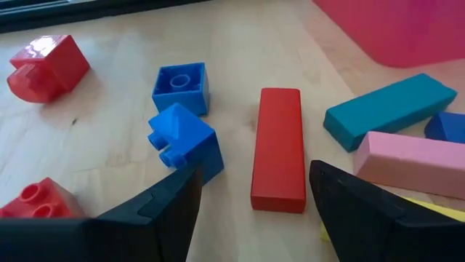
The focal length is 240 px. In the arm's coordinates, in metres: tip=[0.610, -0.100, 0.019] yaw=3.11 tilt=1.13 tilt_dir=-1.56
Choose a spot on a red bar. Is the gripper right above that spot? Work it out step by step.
Red bar: at (278, 148)
Spot straight below the gripper: (256, 177)
Gap right in the image ≈ 0.011 m
Gap up in the image ≈ 0.016 m
Image right, in the arm's axes = (cos(yaw), sin(yaw)) = (cos(3.11), sin(3.11)) = (-1.000, 0.032)
Image up, in the arm's axes = (-sin(yaw), cos(yaw)) = (-0.032, -1.000)
Move = gap right · image right + gap up · image up = 0.011 · (-1.000, 0.032) + 0.016 · (-0.032, -1.000) = (-0.012, -0.016) m
Target = tip + move = (0.610, -0.100) + (-0.012, -0.016) = (0.598, -0.116) m
Distance to move = √((-0.012)² + (-0.016)²) = 0.02000 m
Lined up (within 0.02 m)? 0.02000 ≥ 0.02, so no
